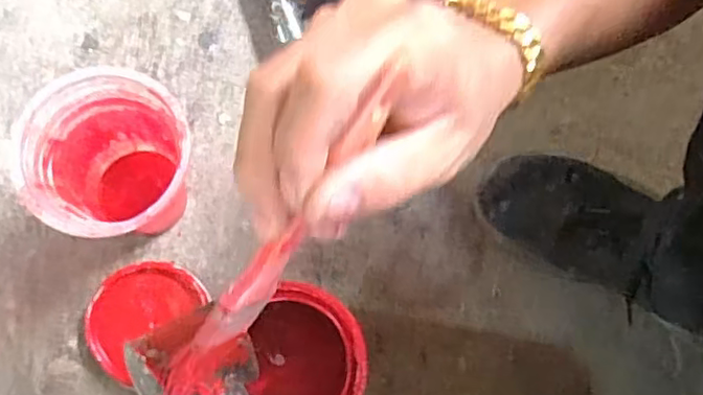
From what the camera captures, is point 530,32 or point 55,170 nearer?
point 530,32

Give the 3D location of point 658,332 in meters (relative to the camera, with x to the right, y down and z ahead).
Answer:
(0.251, 0.111, 0.544)

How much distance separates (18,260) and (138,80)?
0.208 m

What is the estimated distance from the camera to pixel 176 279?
20.99 inches

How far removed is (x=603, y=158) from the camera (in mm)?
594

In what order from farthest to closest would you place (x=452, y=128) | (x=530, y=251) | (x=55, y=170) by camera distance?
(x=530, y=251), (x=55, y=170), (x=452, y=128)

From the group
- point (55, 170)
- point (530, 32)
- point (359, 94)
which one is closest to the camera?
point (359, 94)

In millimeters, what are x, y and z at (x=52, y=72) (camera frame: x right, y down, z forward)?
(-268, -112, 575)

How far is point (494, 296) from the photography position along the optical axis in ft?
1.789

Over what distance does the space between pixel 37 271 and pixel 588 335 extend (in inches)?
18.14

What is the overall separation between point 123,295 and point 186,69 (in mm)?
209

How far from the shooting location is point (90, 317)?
0.508 m

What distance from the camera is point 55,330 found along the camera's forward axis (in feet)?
1.702

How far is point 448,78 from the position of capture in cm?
20.7

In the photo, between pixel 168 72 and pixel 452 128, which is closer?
pixel 452 128

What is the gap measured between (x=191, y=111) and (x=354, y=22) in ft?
1.303

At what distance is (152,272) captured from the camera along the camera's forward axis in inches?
20.80

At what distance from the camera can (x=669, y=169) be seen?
1.930ft

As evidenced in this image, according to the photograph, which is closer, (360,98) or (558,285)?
(360,98)

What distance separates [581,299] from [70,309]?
422 mm

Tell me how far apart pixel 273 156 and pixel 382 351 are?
14.49 inches

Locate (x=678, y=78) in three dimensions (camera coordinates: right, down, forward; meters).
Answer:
(0.293, -0.106, 0.603)

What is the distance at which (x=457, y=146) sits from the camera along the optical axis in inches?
8.77
